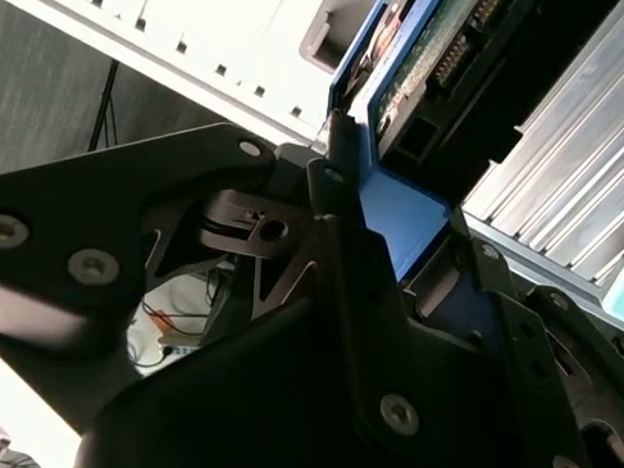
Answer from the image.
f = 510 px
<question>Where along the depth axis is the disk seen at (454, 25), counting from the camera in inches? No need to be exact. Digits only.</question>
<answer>4</answer>
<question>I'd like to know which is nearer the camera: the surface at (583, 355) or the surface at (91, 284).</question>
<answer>surface at (91, 284)</answer>
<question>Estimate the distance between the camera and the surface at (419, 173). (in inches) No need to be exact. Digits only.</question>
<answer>5</answer>
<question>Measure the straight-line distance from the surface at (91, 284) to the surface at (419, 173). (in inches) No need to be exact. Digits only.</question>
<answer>3</answer>
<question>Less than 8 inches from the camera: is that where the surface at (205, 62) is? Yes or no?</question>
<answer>no</answer>
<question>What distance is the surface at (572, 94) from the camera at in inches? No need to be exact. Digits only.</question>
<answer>18</answer>
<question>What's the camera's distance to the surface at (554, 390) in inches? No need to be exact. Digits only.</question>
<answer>3</answer>
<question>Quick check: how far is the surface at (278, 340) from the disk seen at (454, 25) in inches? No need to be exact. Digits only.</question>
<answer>3</answer>
